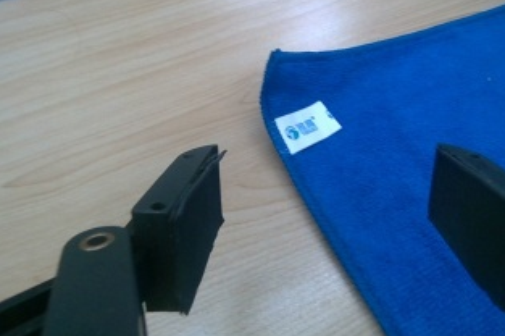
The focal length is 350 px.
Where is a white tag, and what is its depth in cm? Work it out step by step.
Location: (307, 126)
Opposite edges: (301, 110), (316, 142)
Size in the image = √((316 − 301)² + (142 − 110)²) = 35 px
Physical size ≈ 2.0 cm
Distance = focal length × physical size ÷ size in the image = 350 × 2.0 ÷ 35 = 20.0 cm
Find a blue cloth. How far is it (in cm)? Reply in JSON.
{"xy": [504, 84], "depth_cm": 21.6}
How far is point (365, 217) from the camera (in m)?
0.163
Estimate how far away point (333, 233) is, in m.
0.156
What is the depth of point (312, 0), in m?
0.273
